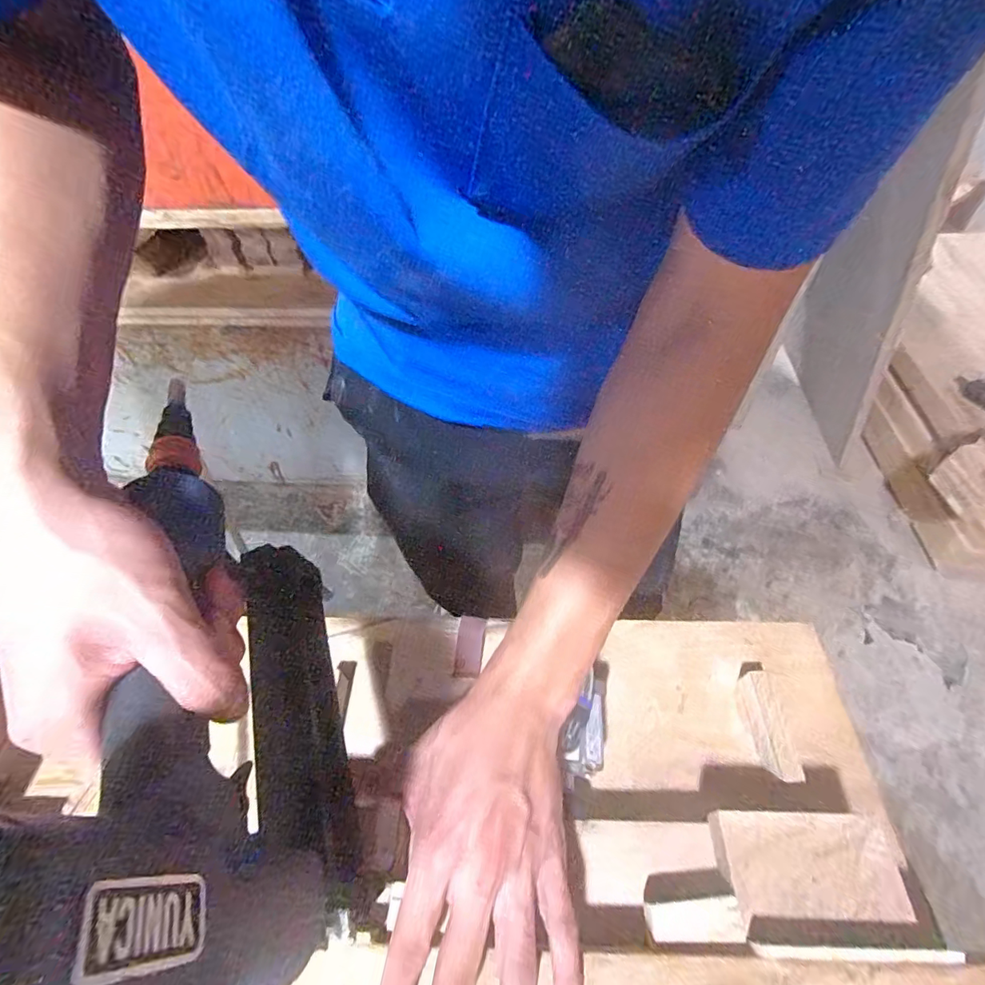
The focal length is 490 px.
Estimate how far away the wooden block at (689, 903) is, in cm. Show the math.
Opposite edges: (645, 922), (747, 923)
Real size ≈ 5.8 cm
Size in pixels = sqrt((747 - 645)^2 + (923 - 922)^2) = 102 px
Depth = focal length * real size / size in pixels = 490 * 5.8 / 102 = 27.9 cm
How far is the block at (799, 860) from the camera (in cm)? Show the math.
Opposite edges: (717, 866), (900, 868)
Real size ≈ 10.6 cm
Size in pixels = sqrt((900 - 717)^2 + (868 - 866)^2) = 183 px
Depth = focal length * real size / size in pixels = 490 * 10.6 / 183 = 28.4 cm
